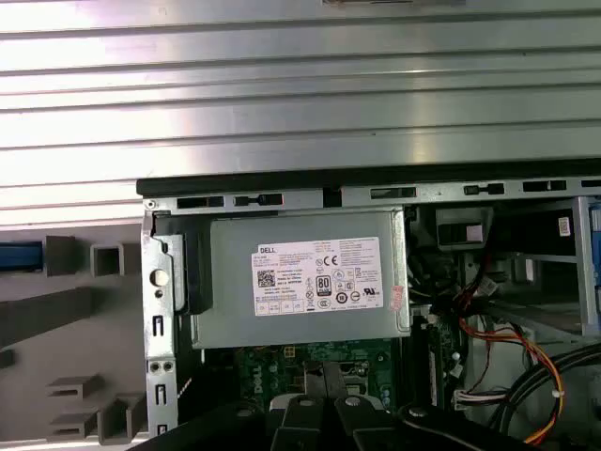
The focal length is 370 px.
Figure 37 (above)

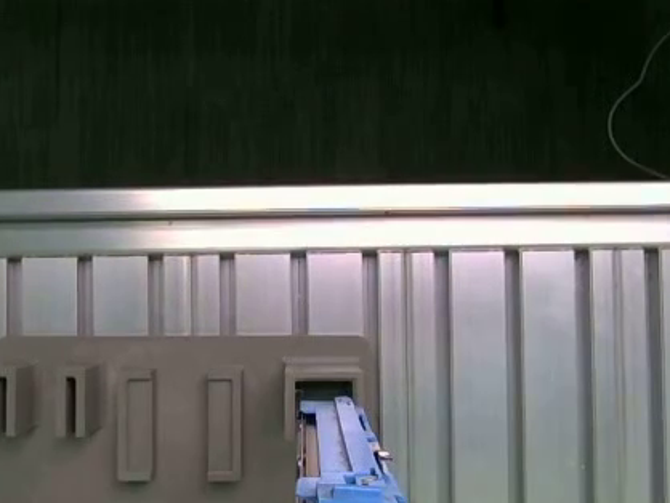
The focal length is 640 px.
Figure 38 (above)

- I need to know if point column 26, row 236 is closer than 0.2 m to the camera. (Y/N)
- N
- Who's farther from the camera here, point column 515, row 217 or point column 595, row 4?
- Point column 595, row 4
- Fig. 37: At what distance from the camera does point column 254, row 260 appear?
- 0.222 m
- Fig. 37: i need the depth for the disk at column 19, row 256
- 0.308 m
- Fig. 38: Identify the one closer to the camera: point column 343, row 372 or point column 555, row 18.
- Point column 343, row 372
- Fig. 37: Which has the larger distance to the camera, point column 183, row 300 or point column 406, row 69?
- Point column 406, row 69
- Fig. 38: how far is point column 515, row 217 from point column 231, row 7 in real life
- 0.965 m
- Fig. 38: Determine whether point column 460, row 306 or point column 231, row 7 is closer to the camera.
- Point column 460, row 306
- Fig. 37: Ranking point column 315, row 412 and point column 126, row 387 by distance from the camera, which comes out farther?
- Point column 126, row 387
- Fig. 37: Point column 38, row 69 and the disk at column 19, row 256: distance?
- 0.206 m
